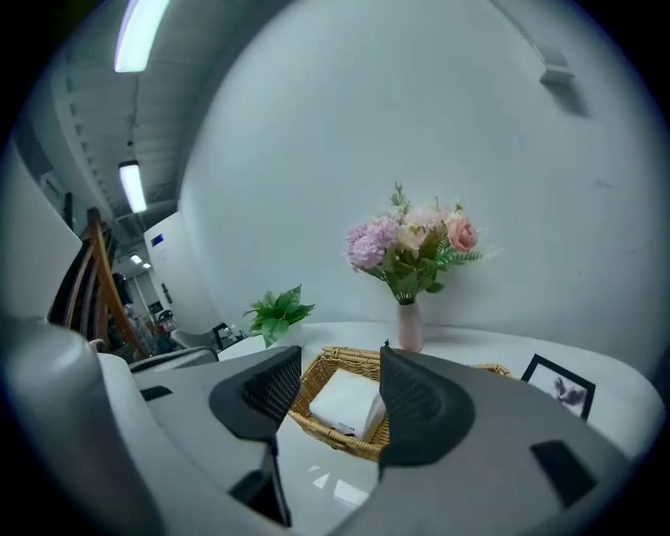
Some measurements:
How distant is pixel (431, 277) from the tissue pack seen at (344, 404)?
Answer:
I'd say 25.5 cm.
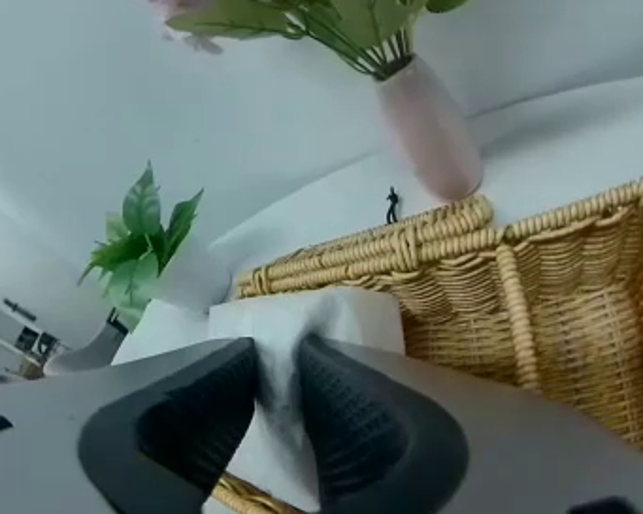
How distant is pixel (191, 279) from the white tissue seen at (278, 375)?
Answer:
I'd say 27.4 cm.
